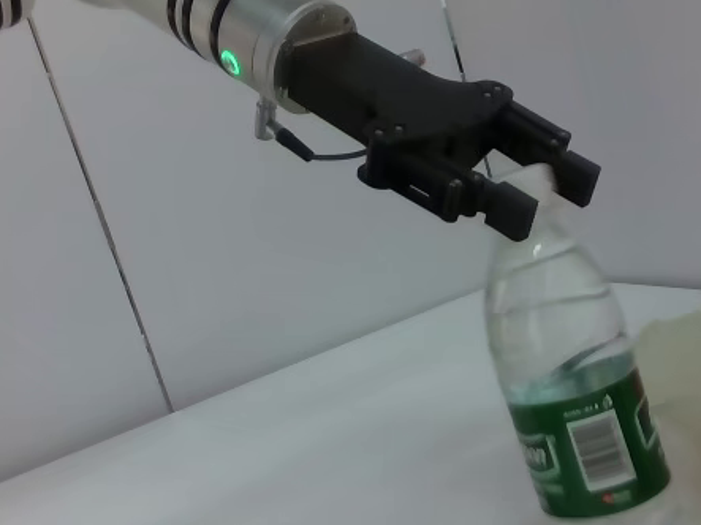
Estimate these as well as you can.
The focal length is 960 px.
Guess how far pixel <179, 226> is from the lens. 0.921 m
Guess how far the upright bottle at <583, 415> is from the lens. 0.399 m
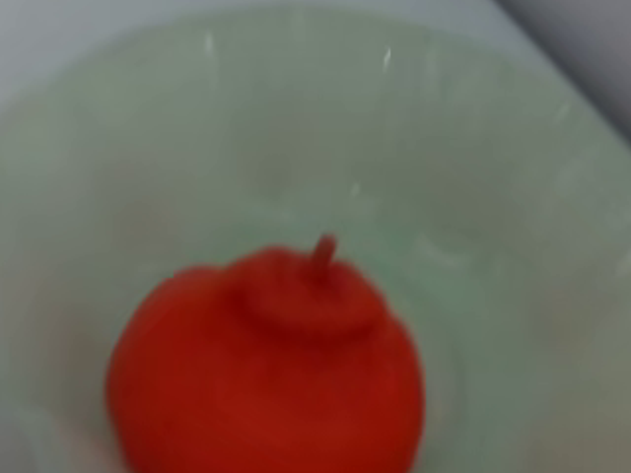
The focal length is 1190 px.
Guess how far pixel <64, 225> is from the lens. 0.355 m
Guess how far pixel <60, 261> is from the lens. 0.349 m
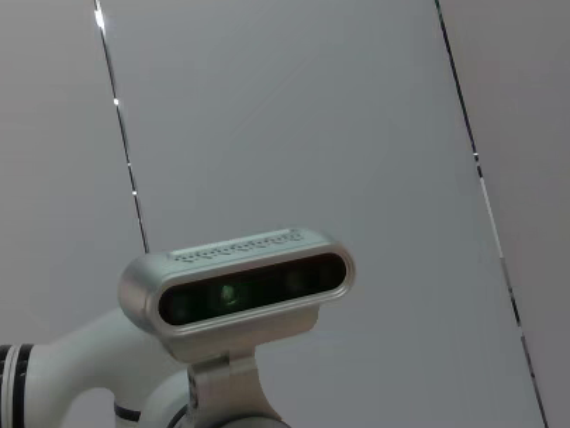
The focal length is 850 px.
Guess how far pixel <524, 65> is from the lens. 0.889 m
Guess how far pixel <536, 378> is from the lens. 0.967 m
